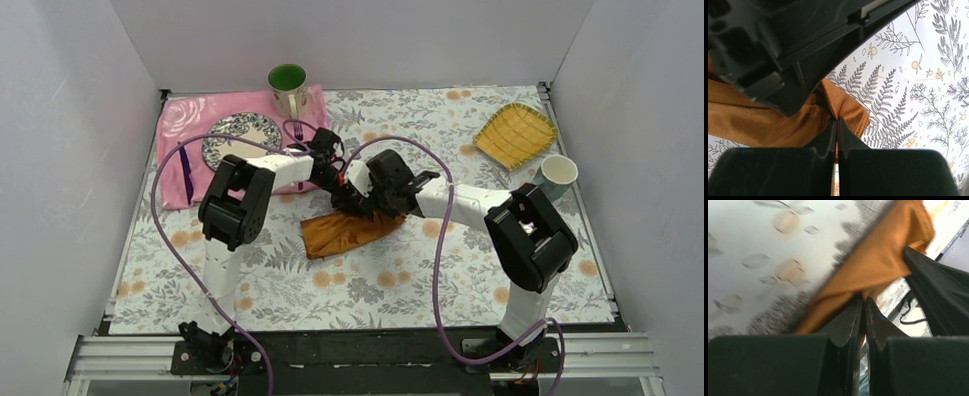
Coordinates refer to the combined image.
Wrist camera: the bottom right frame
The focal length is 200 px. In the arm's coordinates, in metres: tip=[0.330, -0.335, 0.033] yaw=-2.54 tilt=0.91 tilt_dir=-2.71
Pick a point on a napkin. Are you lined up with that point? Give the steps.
Napkin: at (877, 255)
Going straight down, the gripper lands at: (847, 288)
Offset right in the image ≈ 0.014 m
Offset up in the image ≈ 0.038 m
Image right, in the arm's axes = (cos(yaw), sin(yaw)) = (cos(-2.54), sin(-2.54)) = (-0.824, -0.566)
Image up, in the arm's axes = (-sin(yaw), cos(yaw)) = (0.566, -0.824)
Move = offset right · image right + offset up · image up = 0.014 · (-0.824, -0.566) + 0.038 · (0.566, -0.824) = (0.010, -0.039) m
Goal = tip + move = (0.330, -0.335) + (0.010, -0.039) = (0.340, -0.374) m
Distance to move = √(0.010² + (-0.039)²) = 0.040 m
Lined up (within 0.02 m)? 0.040 ≥ 0.02, so no
